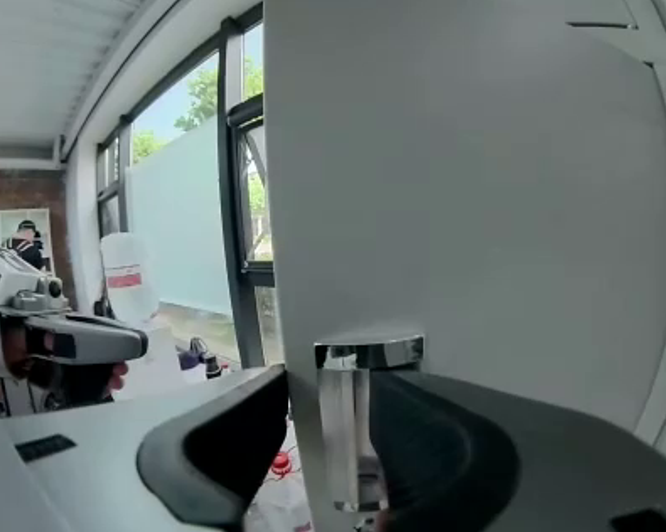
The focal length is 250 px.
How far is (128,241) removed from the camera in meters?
1.06

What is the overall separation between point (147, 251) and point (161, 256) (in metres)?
0.94

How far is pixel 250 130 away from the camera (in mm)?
1228

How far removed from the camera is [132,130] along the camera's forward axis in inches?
77.40

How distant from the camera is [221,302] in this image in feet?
5.22

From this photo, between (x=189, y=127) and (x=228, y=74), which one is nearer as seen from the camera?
(x=228, y=74)

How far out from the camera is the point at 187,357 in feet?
5.21

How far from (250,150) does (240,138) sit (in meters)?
0.09

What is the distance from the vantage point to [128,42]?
110.3cm

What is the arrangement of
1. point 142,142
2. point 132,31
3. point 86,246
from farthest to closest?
point 86,246 → point 142,142 → point 132,31

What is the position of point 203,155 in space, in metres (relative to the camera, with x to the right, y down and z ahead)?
(-0.839, -0.700, 1.431)

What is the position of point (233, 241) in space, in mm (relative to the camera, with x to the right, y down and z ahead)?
(-527, -124, 1287)

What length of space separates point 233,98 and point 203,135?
1.218 feet

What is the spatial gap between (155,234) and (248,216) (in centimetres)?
120.8

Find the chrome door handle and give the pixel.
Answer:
(353,480)

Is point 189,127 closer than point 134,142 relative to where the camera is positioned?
Yes

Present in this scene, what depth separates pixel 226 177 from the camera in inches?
48.25

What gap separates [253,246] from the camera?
4.482 feet
